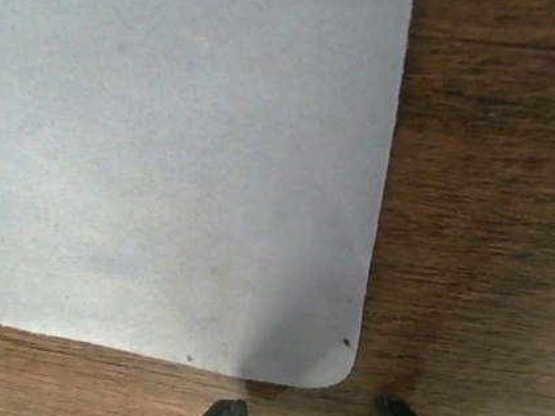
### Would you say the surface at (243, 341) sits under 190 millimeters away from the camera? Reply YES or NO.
YES

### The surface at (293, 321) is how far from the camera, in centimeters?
8.9 centimeters

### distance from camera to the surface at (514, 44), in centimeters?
6.5 centimeters

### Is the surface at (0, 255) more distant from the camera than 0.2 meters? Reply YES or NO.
NO

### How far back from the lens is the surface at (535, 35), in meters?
0.064 meters

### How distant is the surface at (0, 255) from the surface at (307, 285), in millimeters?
59 millimeters

